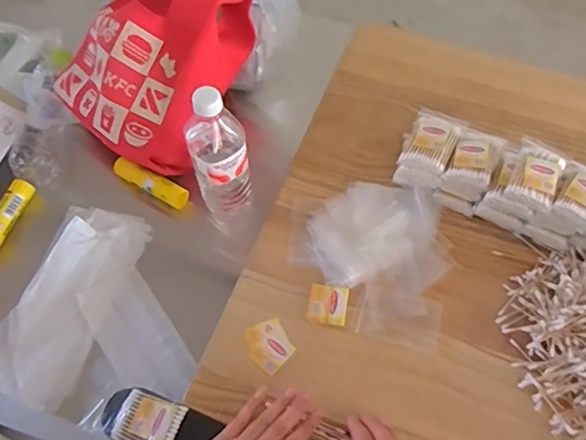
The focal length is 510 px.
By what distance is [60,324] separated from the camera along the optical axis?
2.145ft

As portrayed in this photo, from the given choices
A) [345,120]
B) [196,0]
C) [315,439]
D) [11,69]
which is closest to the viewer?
[315,439]

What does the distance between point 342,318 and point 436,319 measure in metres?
0.112

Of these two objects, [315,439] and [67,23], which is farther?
[67,23]

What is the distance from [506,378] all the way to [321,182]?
33.9cm

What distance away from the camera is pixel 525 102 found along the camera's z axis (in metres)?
0.772

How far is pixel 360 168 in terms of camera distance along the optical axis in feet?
2.360

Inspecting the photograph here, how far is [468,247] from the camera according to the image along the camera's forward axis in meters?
0.635

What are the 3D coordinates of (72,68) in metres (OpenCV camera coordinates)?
(-0.314, -0.216, 0.747)

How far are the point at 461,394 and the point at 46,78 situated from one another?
724 millimetres

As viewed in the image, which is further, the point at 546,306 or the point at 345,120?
the point at 345,120

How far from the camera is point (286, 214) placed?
2.211ft

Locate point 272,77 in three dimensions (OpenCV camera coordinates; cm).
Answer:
(-3.2, -23.0, 83.6)

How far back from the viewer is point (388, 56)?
771 mm

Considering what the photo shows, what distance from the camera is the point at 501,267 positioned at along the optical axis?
0.619 metres

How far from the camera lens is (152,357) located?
2.069 ft

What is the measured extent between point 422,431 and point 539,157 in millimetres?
347

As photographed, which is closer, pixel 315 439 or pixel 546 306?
pixel 315 439

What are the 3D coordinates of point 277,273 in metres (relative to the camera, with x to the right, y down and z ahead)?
(-0.018, 0.067, 0.629)

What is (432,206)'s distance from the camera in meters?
0.666

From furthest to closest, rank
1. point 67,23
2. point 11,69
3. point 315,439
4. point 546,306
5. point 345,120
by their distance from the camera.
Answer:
point 67,23
point 11,69
point 345,120
point 546,306
point 315,439

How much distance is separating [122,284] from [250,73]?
37.0 centimetres

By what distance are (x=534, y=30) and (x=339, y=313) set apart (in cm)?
137.7
